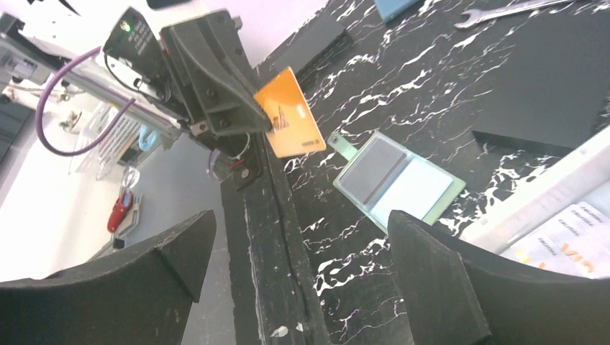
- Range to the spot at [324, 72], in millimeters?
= 613
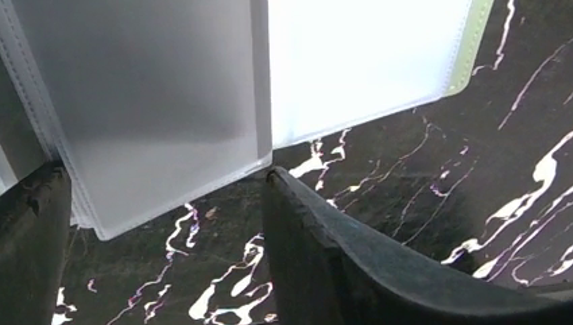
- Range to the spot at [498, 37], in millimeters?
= 203
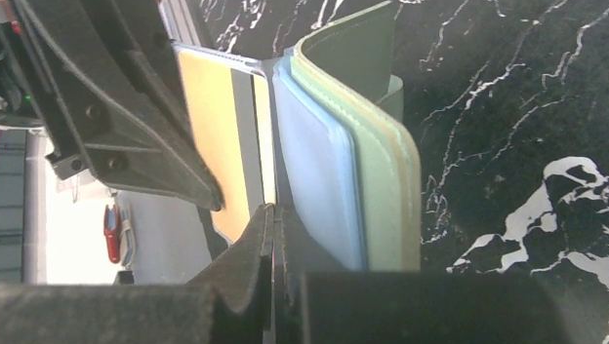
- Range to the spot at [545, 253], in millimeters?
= 189
